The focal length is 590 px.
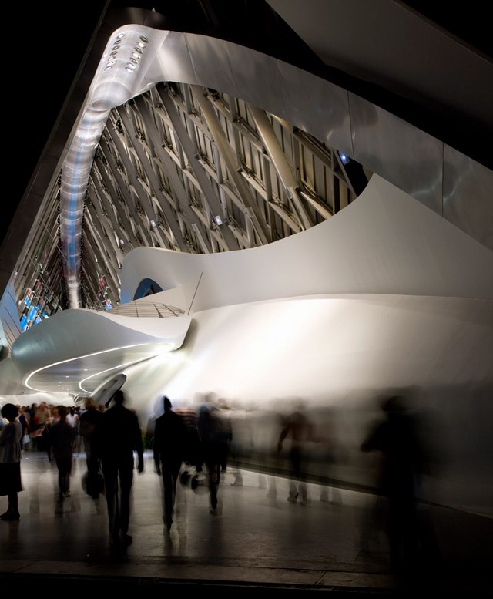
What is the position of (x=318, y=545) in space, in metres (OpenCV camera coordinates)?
(0.55, 1.87, 4.46)

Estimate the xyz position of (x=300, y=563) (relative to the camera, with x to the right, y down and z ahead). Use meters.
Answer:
(0.36, 1.75, 3.88)

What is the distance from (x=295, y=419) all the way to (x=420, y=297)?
244 centimetres

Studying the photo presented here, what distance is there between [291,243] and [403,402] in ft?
23.5

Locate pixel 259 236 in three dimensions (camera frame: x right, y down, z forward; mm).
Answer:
(405, -1896, 17578)

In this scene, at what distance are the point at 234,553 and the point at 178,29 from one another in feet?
26.0

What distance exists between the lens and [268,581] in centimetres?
337

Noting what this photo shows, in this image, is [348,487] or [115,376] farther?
[115,376]

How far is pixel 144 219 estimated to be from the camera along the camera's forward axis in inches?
1170

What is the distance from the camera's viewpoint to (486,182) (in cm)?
454

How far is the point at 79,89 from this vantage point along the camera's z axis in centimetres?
771

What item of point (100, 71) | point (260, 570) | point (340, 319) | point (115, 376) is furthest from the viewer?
point (115, 376)

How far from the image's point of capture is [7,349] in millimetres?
26359

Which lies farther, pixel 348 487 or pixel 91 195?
pixel 91 195

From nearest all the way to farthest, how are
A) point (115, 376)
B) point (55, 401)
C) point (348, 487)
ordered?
1. point (348, 487)
2. point (115, 376)
3. point (55, 401)

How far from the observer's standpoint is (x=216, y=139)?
55.6 ft

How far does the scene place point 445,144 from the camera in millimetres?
4766

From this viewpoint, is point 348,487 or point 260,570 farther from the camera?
point 348,487

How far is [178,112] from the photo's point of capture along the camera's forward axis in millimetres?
19500

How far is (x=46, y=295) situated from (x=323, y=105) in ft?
175

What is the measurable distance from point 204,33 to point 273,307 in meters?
5.94

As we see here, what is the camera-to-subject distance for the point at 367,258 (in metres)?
9.36

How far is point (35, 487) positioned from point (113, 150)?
21.5m
